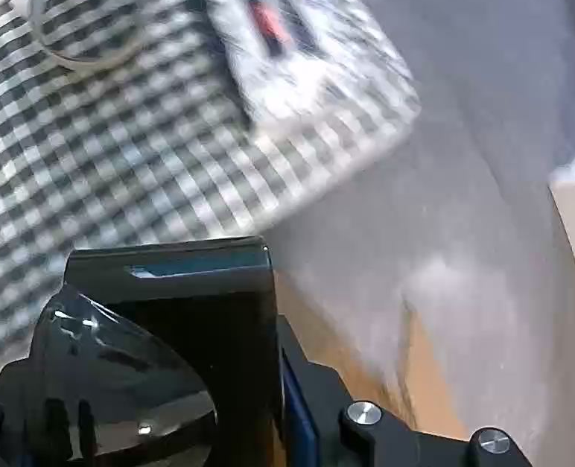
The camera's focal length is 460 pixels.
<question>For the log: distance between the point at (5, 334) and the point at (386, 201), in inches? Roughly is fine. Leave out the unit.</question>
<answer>11</answer>
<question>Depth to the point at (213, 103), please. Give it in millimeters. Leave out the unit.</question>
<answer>306</answer>
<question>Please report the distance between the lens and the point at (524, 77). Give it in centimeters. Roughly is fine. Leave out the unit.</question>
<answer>37</answer>
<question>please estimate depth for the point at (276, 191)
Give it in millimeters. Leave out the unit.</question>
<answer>306</answer>
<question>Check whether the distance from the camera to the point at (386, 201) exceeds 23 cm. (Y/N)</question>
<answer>Y</answer>
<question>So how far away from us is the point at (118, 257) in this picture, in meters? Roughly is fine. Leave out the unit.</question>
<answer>0.11</answer>
